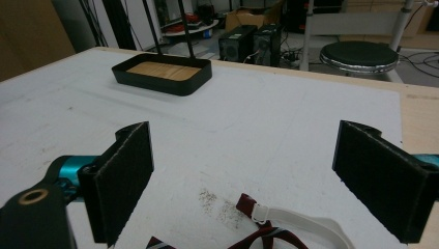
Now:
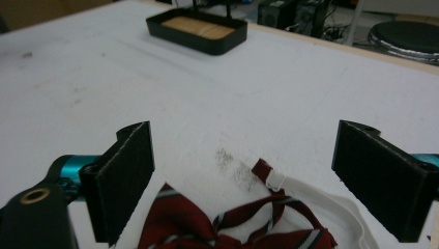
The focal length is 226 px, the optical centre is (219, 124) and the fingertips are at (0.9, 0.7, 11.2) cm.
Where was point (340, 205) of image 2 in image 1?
[324, 227]
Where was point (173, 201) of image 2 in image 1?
out of view
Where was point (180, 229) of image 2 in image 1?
out of view
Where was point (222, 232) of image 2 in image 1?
out of view
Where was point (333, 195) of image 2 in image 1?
[317, 218]
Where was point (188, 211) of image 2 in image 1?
out of view
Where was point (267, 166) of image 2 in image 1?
[250, 200]
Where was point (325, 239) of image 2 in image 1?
out of view
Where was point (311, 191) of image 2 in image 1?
[295, 217]
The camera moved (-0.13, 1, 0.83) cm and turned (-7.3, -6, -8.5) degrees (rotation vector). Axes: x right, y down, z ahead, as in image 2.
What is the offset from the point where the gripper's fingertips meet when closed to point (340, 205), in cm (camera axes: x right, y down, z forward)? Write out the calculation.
Match in image 1: (324, 227)
Lens distortion: small
Without the rotation = (324, 227) rotated by (7.3, 6, 8.5) degrees = (333, 214)
Shift in y = 214 - 205 = 9 px, too small to triangulate
Depth by eye ≈ 16.9 cm
Right of the camera ≈ 9.1 cm
Down from the camera ≈ 6.2 cm
From the fingertips = (right, down, depth) - fingertips = (9.1, 6.2, 16.9) - (0.9, 0.7, 11.2) = (8.2, 5.5, 5.7) cm
Between the fingers? no
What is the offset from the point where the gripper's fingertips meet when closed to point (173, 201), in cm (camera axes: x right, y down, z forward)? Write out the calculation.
Match in image 1: out of view, so can't triangulate
Depth by eye ≈ 17.7 cm
Right of the camera = (x - centre x) × depth / focal length = (173 - 219) × 17.7 / 226 = -3.6 cm
Down from the camera = (y - centre y) × depth / focal length = (201 - 124) × 17.7 / 226 = 6.0 cm
From the fingertips = (right, down, depth) - fingertips = (-3.6, 6.0, 17.7) - (0.9, 0.7, 11.2) = (-4.5, 5.3, 6.5) cm
Between the fingers? no
